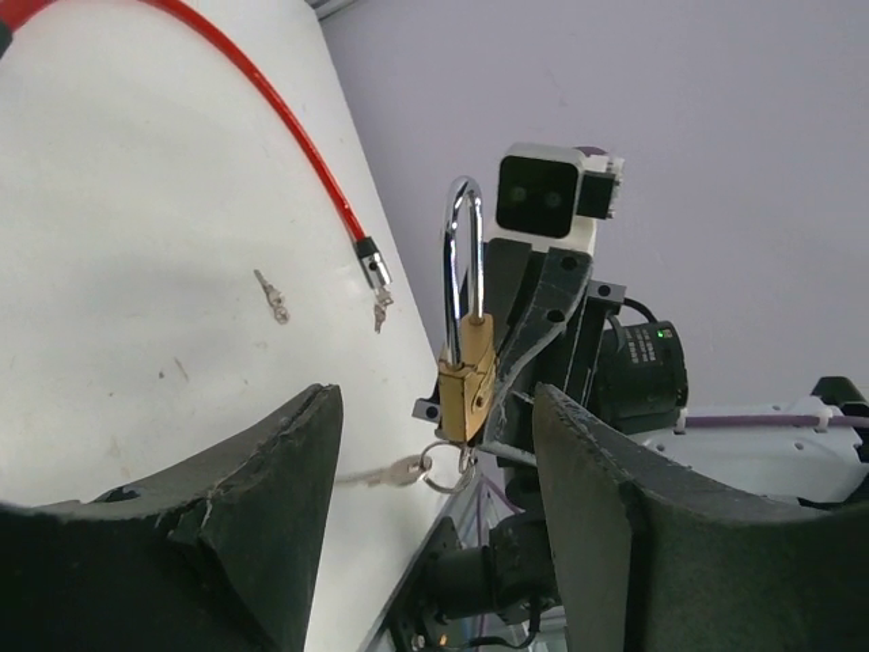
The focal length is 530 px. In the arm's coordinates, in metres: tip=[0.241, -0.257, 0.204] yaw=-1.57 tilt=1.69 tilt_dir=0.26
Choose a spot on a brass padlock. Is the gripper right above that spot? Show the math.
Brass padlock: at (466, 363)
Going straight down, the gripper lands at: (435, 395)
Error right in the image ≈ -0.006 m, after correcting for the viewing angle (in raw pixels, the point is right of the landing spot)
Error up in the image ≈ 0.001 m
Image right, in the arm's axes = (cos(yaw), sin(yaw)) = (cos(-1.57), sin(-1.57)) = (0.001, -1.000)
Image up, in the arm's axes = (-sin(yaw), cos(yaw)) = (1.000, 0.001)
Move = error right · image right + error up · image up = -0.006 · (0.001, -1.000) + 0.001 · (1.000, 0.001) = (0.001, 0.006) m
Goal = tip + move = (0.241, -0.257) + (0.001, 0.006) = (0.242, -0.251) m
Length of the move = √(0.001² + 0.006²) = 0.006 m
Lined up (within 0.02 m)? 0.006 < 0.02, so yes
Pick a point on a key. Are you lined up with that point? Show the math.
Key: at (402, 474)
Going straight down, the gripper lands at: (435, 395)
Error right in the image ≈ 0.286 m, after correcting for the viewing angle (in raw pixels, the point is left of the landing spot)
Error up in the image ≈ 0.263 m, after correcting for the viewing angle (in raw pixels, the point is below the landing spot)
Image right, in the arm's axes = (cos(yaw), sin(yaw)) = (cos(-1.57), sin(-1.57)) = (0.001, -1.000)
Image up, in the arm's axes = (-sin(yaw), cos(yaw)) = (1.000, 0.001)
Move = error right · image right + error up · image up = 0.286 · (0.001, -1.000) + 0.263 · (1.000, 0.001) = (0.263, -0.286) m
Goal = tip + move = (0.241, -0.257) + (0.263, -0.286) = (0.504, -0.543) m
Length of the move = √(0.263² + (-0.286)²) = 0.389 m
Lined up (within 0.02 m)? 0.389 ≥ 0.02, so no
